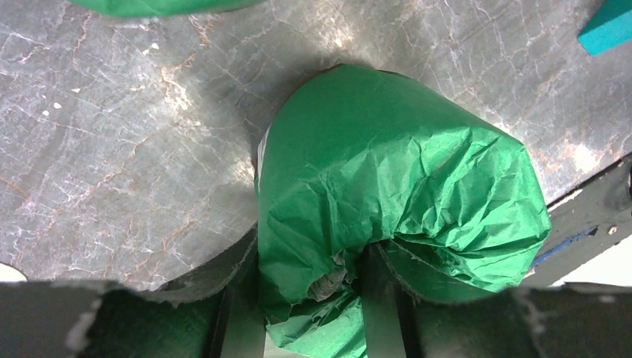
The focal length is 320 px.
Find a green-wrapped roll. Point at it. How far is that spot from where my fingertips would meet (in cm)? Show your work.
Where the fingertips would meet: at (316, 220), depth ≈ 14.9 cm
Green-wrapped roll: at (387, 167), depth ≈ 9.5 cm
Ahead = object depth - fingertip depth = 9.5 - 14.9 = -5.4 cm
Right of the fingertips ≈ 2.1 cm
Down from the fingertips ≈ -2.2 cm
Distance = √(ahead² + right² + down²) = √((-5.4)² + 2.1² + (-2.2)²) = 6.2 cm
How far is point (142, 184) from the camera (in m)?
0.200
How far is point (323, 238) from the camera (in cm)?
10.0
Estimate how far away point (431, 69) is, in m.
0.213
